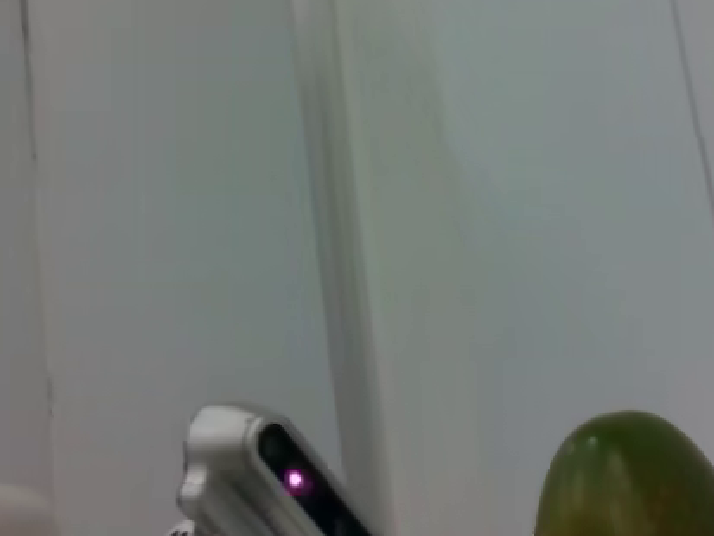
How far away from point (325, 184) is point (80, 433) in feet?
1.435

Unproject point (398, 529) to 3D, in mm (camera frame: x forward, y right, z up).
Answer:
(1230, 49, -303)

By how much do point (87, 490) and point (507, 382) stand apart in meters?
0.625

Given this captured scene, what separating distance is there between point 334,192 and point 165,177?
0.722 ft

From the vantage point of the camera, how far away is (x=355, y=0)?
121.9 cm

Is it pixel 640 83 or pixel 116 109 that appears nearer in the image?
pixel 640 83

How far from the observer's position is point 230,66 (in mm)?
1384

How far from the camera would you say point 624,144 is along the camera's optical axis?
70.6cm

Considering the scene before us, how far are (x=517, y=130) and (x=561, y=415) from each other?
0.760ft

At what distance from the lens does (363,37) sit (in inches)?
47.09

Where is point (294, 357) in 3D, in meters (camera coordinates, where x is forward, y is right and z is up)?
(1.354, -0.080, -0.114)

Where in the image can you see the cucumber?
(647, 529)

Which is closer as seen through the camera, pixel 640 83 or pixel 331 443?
pixel 640 83

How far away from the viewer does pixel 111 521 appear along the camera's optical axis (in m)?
1.299

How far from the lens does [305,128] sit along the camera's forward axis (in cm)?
139.1

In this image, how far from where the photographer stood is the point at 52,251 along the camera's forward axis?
1334mm

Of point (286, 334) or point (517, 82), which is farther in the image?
point (286, 334)

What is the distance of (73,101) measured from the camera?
1.362 metres
